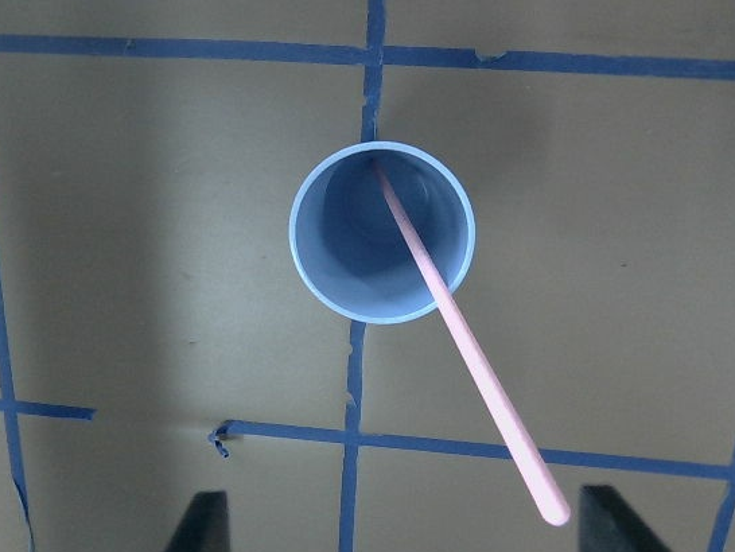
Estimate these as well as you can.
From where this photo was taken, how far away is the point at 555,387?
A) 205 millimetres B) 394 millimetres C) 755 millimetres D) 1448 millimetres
B
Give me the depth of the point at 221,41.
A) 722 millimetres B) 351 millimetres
B
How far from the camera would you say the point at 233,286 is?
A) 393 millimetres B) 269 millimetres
A
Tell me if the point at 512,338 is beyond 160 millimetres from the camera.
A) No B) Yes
B
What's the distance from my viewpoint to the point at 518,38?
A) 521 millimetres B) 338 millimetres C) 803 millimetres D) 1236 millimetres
B
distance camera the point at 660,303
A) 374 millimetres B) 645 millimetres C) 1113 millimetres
A
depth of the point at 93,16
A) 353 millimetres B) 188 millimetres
A
